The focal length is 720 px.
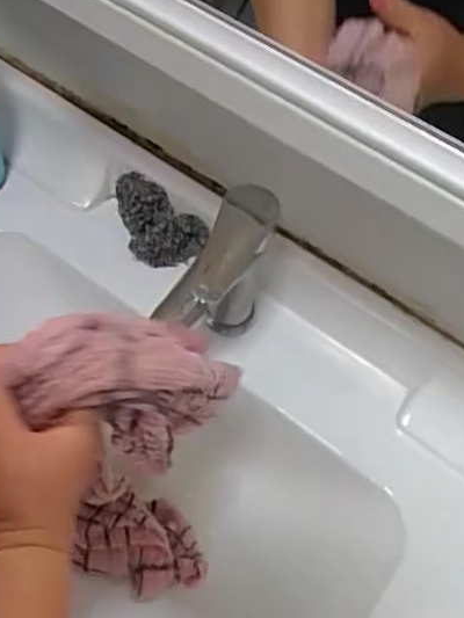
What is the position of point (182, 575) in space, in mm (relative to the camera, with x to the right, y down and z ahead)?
(-45, 246, 649)

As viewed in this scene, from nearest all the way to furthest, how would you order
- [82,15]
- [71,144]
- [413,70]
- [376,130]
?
[376,130], [82,15], [413,70], [71,144]

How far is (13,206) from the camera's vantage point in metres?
0.72

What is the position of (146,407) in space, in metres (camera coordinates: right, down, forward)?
(-0.048, 0.055, 0.397)

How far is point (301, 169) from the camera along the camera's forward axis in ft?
2.04

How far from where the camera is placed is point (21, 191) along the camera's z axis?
737 mm

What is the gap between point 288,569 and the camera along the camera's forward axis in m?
0.64

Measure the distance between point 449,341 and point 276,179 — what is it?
8.03 inches

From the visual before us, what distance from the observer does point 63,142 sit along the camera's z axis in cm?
72.3

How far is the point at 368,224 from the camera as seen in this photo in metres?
0.63

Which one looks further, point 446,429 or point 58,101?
point 58,101

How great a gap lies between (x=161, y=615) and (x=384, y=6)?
1.750 ft

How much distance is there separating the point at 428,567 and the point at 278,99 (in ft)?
1.41

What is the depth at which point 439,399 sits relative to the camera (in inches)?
25.74

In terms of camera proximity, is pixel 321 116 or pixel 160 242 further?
pixel 160 242

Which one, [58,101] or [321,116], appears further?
[58,101]

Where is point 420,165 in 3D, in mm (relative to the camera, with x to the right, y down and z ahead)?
(89, -68, 365)

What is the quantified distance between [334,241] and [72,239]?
0.25m

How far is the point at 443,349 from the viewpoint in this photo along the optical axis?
2.125 ft

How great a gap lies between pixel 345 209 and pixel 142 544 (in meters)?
0.34

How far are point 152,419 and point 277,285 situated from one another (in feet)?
1.00

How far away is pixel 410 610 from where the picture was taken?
1.999 ft

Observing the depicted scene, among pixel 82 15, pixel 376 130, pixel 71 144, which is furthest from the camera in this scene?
pixel 71 144
